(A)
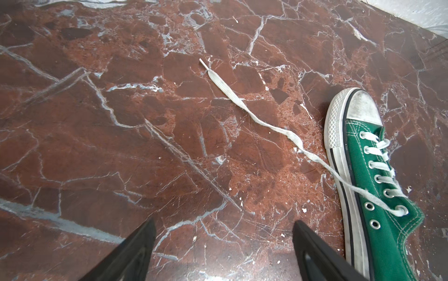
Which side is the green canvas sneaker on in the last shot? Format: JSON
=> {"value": "right"}
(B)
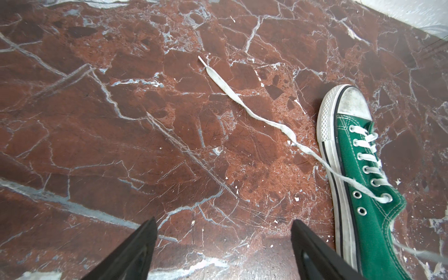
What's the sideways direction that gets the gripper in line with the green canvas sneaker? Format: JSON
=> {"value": "right"}
